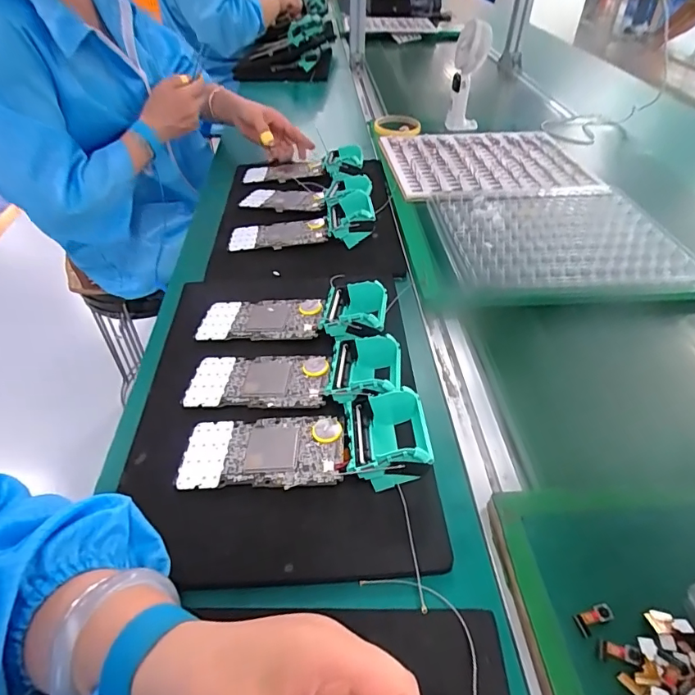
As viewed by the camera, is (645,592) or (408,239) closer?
(645,592)

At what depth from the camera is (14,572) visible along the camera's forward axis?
23.2cm

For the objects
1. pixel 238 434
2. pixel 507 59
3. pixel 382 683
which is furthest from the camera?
pixel 507 59

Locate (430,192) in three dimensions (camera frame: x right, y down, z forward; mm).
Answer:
(126, -234, 695)

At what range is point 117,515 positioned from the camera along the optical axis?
0.286 meters

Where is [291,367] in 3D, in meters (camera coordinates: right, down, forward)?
(-0.053, 0.019, 0.437)

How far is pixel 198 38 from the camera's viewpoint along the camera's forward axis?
1.766 metres

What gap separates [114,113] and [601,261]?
2.483 ft

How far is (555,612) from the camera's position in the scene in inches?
11.23

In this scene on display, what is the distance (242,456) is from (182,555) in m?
0.080

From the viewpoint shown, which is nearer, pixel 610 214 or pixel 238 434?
pixel 238 434

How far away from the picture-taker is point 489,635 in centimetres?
28.0

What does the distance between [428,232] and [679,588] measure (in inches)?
18.27

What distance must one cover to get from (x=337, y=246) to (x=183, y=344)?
239mm

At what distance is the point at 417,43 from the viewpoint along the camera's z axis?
1820 millimetres

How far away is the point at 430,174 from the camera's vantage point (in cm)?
74.0

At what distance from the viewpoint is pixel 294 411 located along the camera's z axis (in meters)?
0.397

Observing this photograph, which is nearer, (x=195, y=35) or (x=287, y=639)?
(x=287, y=639)

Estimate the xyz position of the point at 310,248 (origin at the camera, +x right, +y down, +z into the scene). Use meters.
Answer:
(-0.049, -0.129, 0.600)

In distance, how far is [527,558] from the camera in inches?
12.11

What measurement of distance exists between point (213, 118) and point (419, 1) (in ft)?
6.386

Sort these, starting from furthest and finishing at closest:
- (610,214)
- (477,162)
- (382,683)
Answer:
1. (477,162)
2. (610,214)
3. (382,683)

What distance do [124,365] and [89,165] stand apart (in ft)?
1.681
